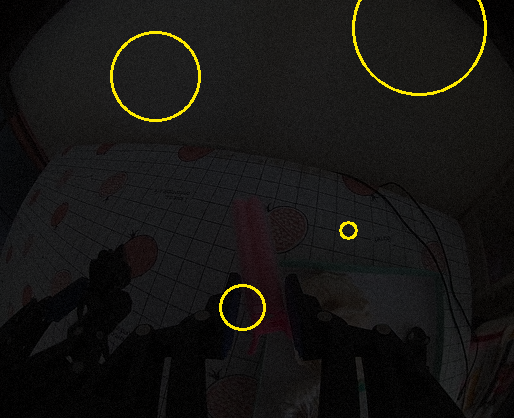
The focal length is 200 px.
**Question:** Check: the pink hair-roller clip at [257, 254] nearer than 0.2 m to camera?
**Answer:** yep

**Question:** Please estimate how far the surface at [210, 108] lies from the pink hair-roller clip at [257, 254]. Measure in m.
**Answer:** 0.343 m

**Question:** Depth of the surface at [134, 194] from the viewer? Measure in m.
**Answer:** 0.281 m

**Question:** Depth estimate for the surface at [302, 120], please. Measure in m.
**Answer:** 0.311 m

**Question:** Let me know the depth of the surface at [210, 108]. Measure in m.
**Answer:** 0.333 m

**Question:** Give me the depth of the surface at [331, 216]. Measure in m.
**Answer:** 0.258 m

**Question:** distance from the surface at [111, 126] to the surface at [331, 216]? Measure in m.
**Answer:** 0.631 m

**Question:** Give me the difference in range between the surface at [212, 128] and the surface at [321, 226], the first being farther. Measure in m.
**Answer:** 0.124 m

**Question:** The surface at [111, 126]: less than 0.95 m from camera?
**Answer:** yep

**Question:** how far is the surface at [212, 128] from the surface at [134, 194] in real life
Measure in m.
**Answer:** 0.211 m

